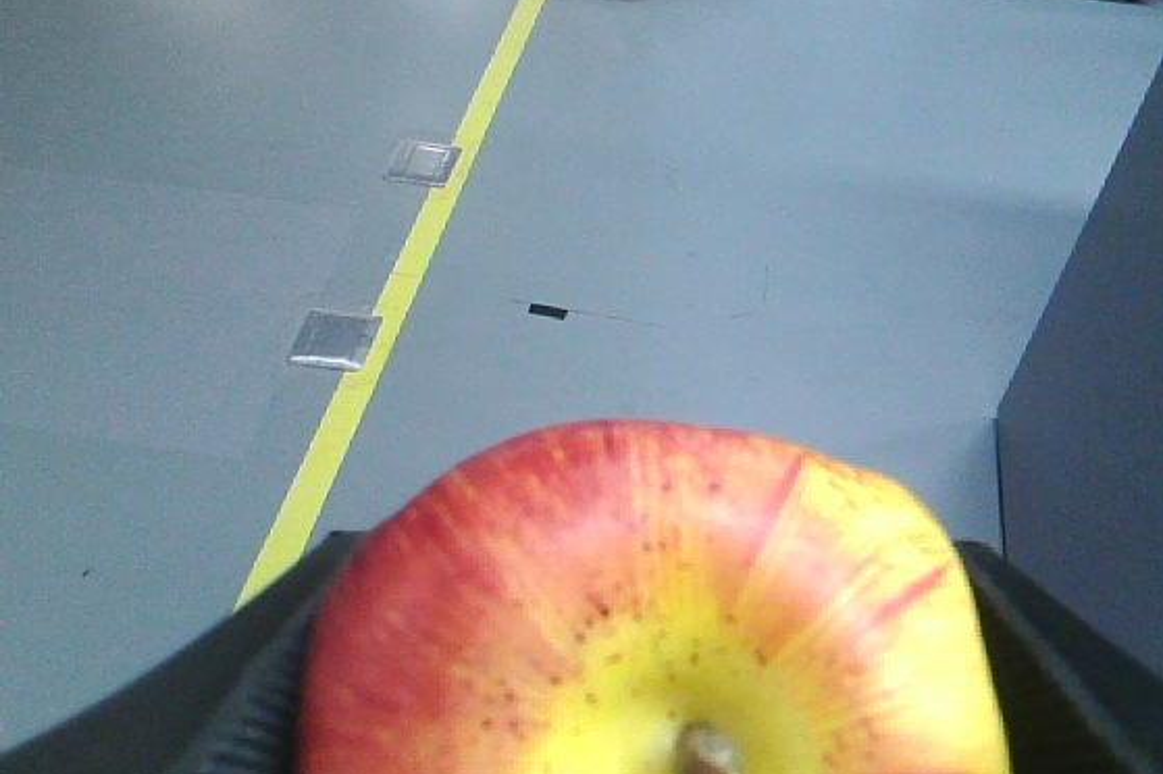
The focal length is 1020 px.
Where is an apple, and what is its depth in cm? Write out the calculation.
Position in the image: (639, 652)
Edges: (311, 653), (983, 653)
Apparent size = 983 − 311 = 672 px
Physical size ≈ 6.4 cm
Depth = focal length × physical size ÷ apparent size = 1020 × 6.4 ÷ 672 = 9.7 cm
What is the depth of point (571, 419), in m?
1.526
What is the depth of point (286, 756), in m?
0.091
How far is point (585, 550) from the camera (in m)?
0.096
